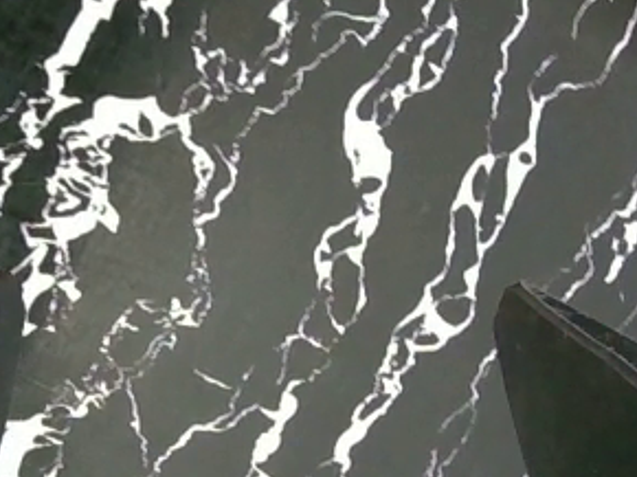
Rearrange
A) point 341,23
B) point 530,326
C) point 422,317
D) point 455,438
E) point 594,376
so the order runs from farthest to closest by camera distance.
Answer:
point 455,438
point 422,317
point 341,23
point 530,326
point 594,376

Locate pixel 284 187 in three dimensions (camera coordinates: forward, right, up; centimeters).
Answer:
(28.0, -1.1, 1.7)

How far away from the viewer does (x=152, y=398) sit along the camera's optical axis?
29.2cm

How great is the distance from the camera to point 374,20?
0.270 m

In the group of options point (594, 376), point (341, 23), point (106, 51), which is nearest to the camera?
point (594, 376)

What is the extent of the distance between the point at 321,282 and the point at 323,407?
0.052 m

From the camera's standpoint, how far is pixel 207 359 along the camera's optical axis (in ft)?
0.966

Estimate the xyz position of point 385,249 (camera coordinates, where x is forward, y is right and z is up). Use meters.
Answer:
(0.306, 0.023, -0.004)

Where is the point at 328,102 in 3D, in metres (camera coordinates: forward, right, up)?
(0.275, 0.003, 0.044)

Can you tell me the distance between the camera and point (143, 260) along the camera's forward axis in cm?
27.1

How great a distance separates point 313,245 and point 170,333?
0.056 metres

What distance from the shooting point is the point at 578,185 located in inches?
12.96

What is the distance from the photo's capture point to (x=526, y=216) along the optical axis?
325 millimetres

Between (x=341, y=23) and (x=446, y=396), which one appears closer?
(x=341, y=23)

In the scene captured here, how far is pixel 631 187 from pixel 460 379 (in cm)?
9.9

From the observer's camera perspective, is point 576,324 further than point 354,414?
No

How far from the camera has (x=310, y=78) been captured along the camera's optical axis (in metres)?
0.269

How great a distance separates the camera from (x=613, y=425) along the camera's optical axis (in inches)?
4.09

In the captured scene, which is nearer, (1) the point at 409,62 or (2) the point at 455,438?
(1) the point at 409,62

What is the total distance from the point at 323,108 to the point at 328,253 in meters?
0.052

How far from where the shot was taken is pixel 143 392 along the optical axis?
29.0 cm

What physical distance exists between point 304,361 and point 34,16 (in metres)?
0.152

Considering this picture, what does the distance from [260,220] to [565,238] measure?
12.7cm
